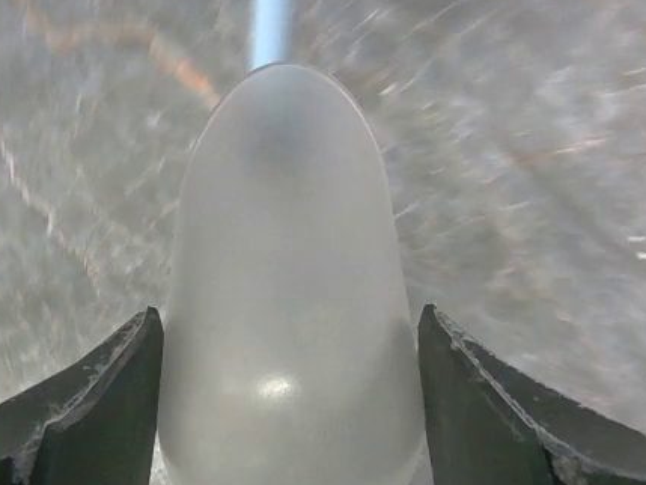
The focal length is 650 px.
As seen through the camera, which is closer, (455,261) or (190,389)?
(190,389)

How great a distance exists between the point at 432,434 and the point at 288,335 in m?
0.035

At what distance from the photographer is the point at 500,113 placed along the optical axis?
0.274 m

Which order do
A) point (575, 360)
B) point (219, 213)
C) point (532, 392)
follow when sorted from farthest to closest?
point (575, 360)
point (219, 213)
point (532, 392)

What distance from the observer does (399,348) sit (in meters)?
0.147

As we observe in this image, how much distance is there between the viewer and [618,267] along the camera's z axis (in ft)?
0.814

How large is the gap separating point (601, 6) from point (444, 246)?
13.9 cm

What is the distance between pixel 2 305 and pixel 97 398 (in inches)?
6.90

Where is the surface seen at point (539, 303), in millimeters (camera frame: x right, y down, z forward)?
(80, 23, 243)

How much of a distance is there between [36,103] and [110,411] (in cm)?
22.0

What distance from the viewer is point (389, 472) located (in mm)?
136

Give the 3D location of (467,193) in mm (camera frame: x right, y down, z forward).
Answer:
(57, -19, 260)

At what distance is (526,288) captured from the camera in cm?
24.5

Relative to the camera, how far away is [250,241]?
0.145 m

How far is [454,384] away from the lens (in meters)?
0.110

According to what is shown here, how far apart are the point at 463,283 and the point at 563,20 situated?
13.5cm

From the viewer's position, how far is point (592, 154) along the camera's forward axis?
0.267 meters

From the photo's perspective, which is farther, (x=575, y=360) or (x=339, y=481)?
(x=575, y=360)

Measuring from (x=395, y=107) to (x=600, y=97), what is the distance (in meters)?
0.086

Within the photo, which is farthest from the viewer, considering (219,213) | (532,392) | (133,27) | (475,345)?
(133,27)

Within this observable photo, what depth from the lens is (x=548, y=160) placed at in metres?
0.266

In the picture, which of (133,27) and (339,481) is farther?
(133,27)

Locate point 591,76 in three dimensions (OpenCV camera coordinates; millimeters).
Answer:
(114, -71, 281)
